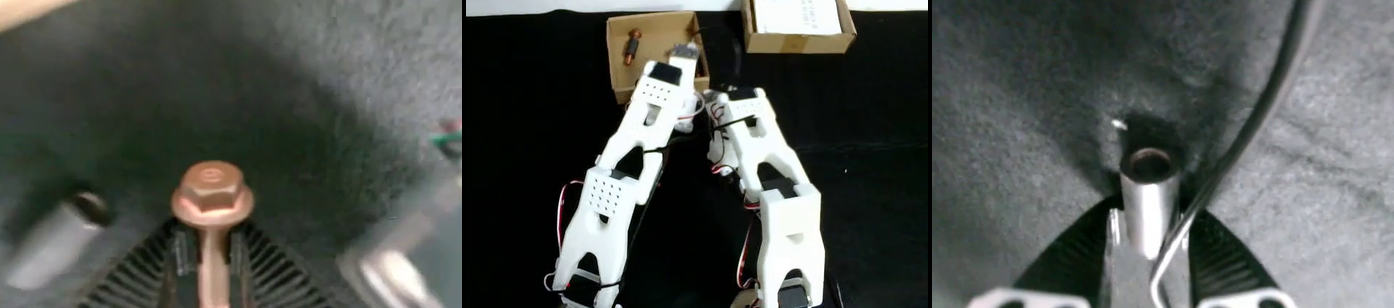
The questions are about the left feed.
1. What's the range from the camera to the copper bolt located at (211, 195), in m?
0.109 m.
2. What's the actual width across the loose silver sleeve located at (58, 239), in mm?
19 mm.
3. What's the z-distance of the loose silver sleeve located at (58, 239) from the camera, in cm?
14.1 cm.
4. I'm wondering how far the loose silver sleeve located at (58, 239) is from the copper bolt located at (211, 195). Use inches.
2.6 in.
